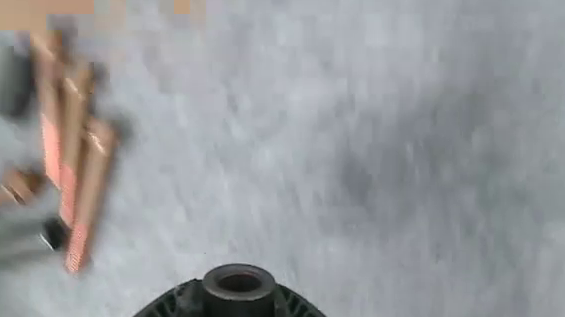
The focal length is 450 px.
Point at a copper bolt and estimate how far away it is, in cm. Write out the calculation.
Position in the image: (101, 139)
Edge pixels: (80, 268), (103, 121)
Span in the image = √((103 - 80)² + (268 - 121)²) = 149 px
Physical span ≈ 7.5 cm
Depth = focal length × physical span / span in the image = 450 × 7.5 / 149 = 22.7 cm
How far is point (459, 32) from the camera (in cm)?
21.3
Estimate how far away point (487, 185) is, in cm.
21.3
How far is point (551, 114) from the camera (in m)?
0.209
